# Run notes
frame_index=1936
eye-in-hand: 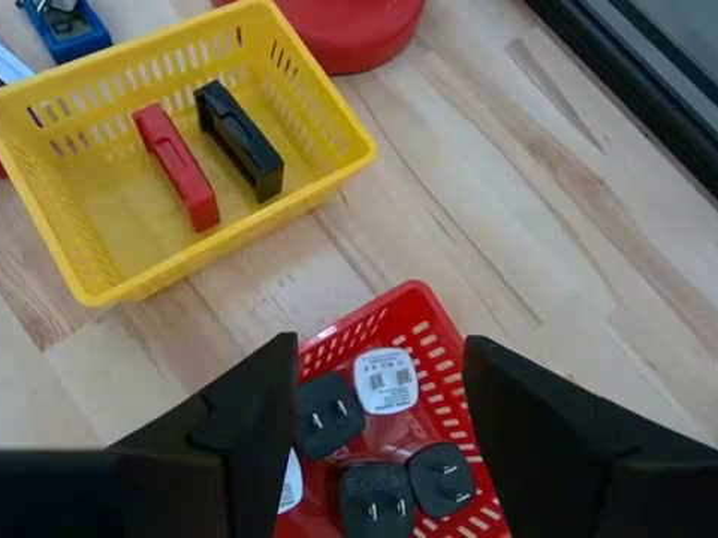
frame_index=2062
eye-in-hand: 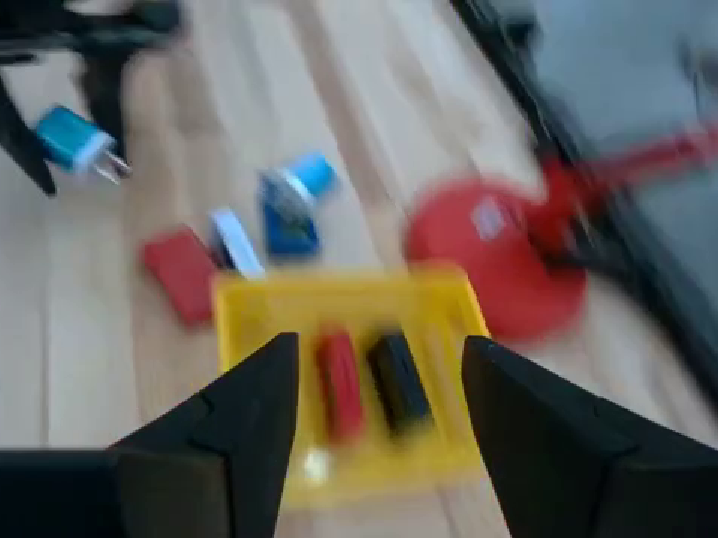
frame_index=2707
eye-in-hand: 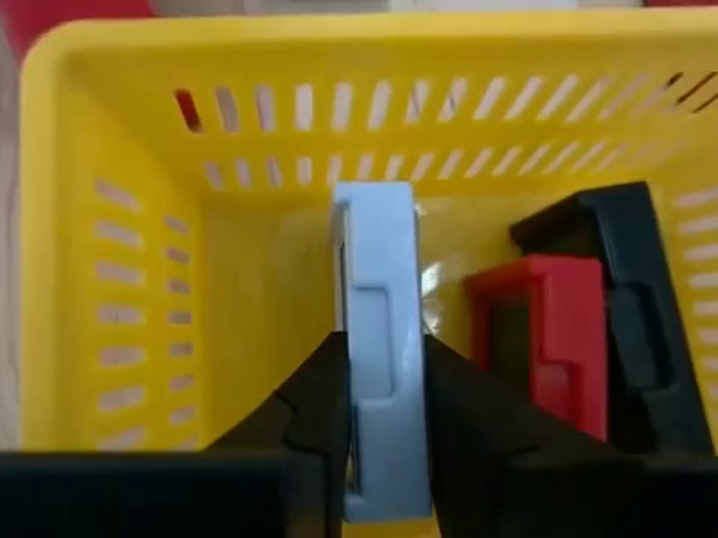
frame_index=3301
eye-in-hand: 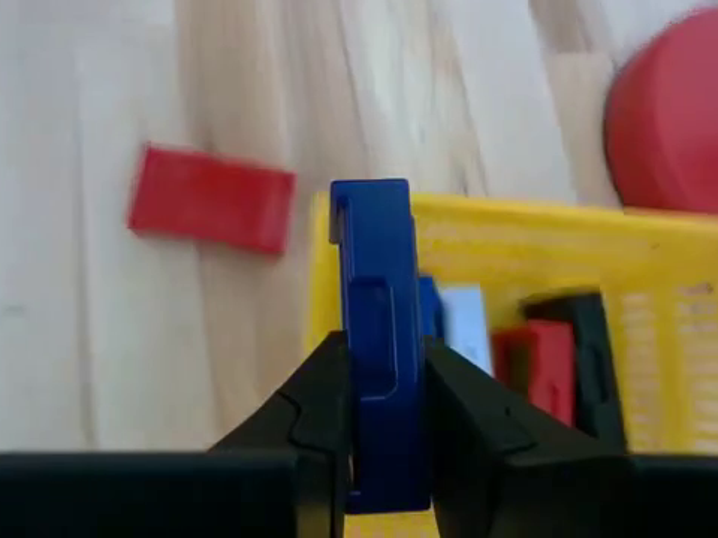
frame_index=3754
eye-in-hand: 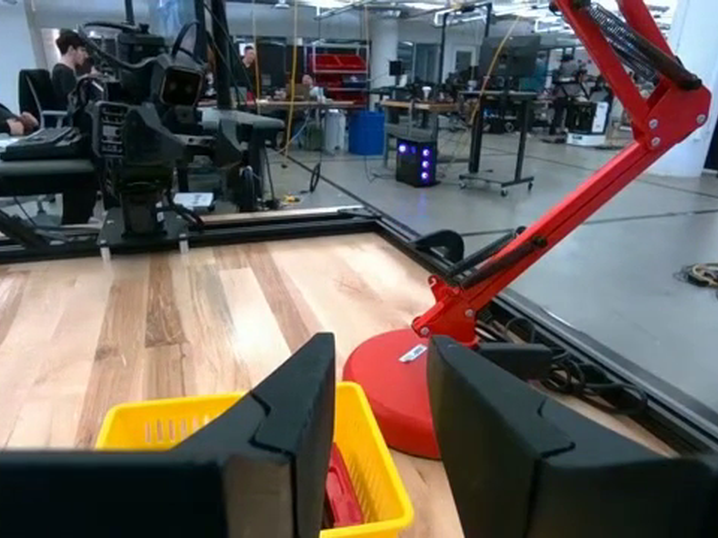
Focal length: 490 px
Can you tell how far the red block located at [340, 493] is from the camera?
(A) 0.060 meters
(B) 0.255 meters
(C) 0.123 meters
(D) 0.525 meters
(B) 0.255 meters
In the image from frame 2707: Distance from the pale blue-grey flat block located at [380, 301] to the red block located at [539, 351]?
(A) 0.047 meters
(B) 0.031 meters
(B) 0.031 meters
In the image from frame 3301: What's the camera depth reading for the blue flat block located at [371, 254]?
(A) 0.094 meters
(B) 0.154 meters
(A) 0.094 meters
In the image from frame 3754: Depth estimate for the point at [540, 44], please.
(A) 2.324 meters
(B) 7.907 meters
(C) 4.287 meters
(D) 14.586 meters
(C) 4.287 meters
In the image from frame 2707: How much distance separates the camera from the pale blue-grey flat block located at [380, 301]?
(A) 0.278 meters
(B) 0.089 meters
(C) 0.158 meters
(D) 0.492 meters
(B) 0.089 meters
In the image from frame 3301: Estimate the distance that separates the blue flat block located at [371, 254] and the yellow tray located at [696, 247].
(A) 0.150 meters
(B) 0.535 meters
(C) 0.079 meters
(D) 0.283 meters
(A) 0.150 meters
